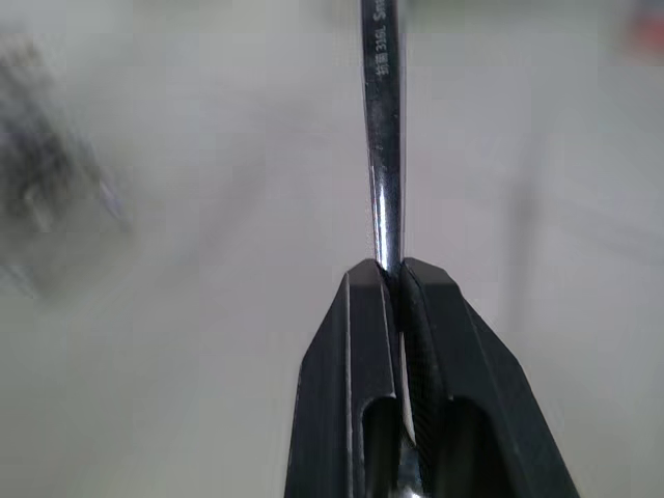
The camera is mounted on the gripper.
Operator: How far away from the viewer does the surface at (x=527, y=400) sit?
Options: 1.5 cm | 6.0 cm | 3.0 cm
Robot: 6.0 cm
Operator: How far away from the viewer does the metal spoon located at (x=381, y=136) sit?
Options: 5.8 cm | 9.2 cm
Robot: 9.2 cm
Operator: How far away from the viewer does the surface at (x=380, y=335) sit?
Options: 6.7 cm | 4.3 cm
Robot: 6.7 cm
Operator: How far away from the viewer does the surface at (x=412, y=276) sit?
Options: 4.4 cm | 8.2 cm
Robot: 8.2 cm
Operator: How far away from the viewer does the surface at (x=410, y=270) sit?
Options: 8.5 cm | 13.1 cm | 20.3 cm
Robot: 8.5 cm
